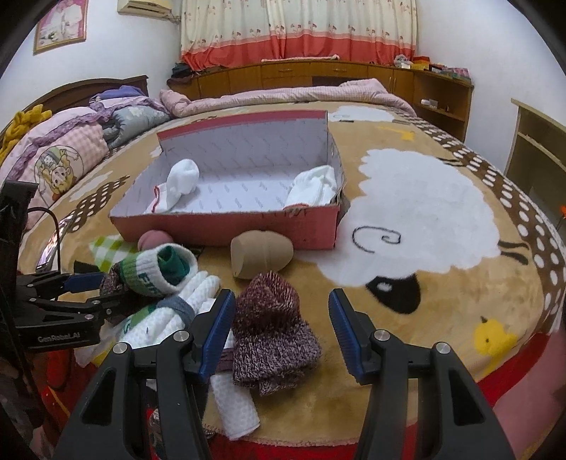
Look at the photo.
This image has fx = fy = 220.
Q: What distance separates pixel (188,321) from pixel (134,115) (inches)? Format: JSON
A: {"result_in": 50.7}
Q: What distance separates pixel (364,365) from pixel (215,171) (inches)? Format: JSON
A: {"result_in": 13.6}
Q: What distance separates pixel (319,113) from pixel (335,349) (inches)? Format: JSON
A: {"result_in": 10.5}
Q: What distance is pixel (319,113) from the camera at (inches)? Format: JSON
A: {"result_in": 9.7}
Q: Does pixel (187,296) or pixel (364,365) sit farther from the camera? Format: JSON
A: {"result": "pixel (187,296)"}
